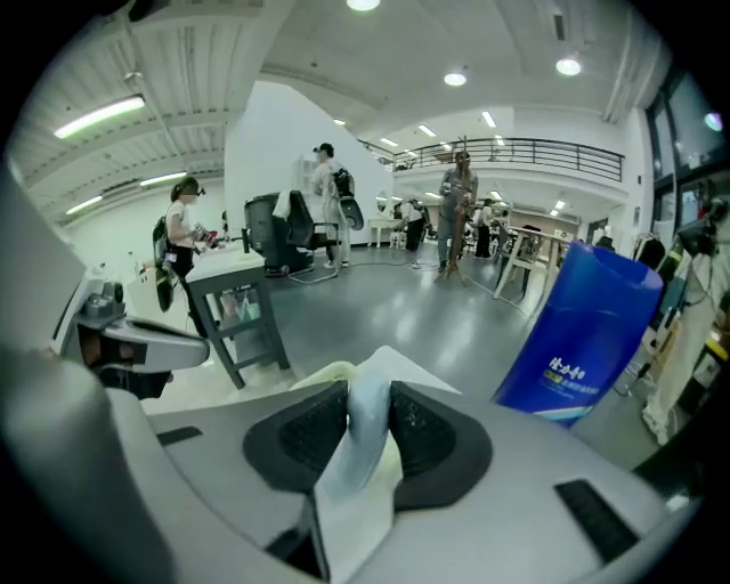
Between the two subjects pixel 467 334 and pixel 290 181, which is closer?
pixel 467 334

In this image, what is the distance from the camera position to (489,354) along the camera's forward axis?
93.1 centimetres

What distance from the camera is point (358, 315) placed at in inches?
53.13

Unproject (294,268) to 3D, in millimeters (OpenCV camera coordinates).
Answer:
(-1007, -363, 2245)

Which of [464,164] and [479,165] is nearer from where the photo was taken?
[464,164]

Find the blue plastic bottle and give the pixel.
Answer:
(582, 332)

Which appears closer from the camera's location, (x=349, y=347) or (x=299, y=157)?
(x=349, y=347)

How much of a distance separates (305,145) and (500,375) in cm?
422.7

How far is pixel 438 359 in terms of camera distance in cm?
92.7

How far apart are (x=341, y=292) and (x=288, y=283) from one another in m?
0.742

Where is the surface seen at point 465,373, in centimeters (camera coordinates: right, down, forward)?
(53.5, 43.0, 81.9)

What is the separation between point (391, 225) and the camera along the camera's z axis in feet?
14.702

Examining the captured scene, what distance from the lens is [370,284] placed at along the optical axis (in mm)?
1971

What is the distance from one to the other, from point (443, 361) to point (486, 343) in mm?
393

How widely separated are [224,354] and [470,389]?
1432 mm

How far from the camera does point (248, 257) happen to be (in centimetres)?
90.9

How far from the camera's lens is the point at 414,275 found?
232.0 cm

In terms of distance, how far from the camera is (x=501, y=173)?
3.575m
